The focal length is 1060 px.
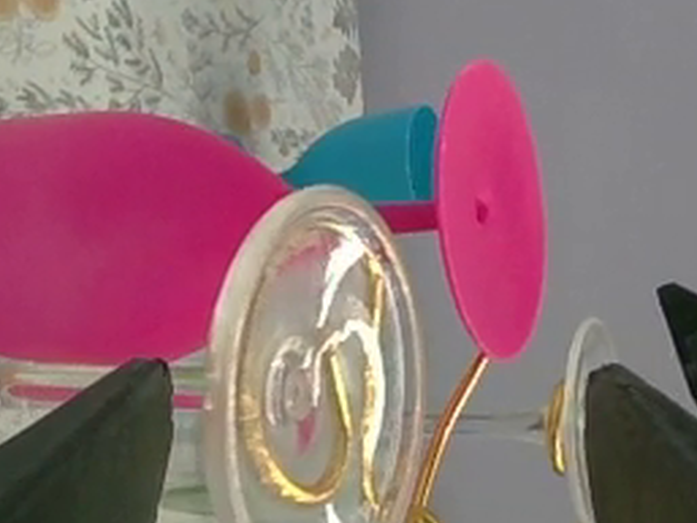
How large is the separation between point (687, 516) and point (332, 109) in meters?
0.91

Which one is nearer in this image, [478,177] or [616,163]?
[478,177]

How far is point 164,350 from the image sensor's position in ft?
1.00

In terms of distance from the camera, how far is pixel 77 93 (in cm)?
65.9

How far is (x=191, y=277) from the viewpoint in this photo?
290 millimetres

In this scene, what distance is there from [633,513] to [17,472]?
0.07 metres

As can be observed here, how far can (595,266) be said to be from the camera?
3.376 ft

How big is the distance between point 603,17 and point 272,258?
0.91 metres

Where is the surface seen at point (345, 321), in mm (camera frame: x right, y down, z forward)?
(0, 11, 194)

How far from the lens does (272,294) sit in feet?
0.56

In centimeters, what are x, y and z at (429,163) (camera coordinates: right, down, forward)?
(6.0, -7.1, 77.0)

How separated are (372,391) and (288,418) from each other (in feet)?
0.09

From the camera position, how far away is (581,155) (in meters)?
1.03

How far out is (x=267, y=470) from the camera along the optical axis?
0.554ft

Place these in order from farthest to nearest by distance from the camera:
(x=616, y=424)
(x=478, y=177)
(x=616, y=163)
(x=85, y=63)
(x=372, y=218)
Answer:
(x=616, y=163), (x=85, y=63), (x=478, y=177), (x=372, y=218), (x=616, y=424)

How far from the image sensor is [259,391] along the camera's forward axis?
16.8cm

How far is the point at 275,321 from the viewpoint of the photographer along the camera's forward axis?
0.17 metres

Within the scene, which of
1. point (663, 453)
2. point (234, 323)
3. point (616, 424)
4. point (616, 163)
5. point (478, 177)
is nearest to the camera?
point (663, 453)

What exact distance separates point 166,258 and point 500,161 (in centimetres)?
9.3

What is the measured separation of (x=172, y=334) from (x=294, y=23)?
0.67m

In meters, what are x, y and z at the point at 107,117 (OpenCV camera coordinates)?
(-0.072, -0.043, 0.319)

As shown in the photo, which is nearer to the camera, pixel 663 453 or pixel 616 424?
pixel 663 453

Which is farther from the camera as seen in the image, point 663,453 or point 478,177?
point 478,177
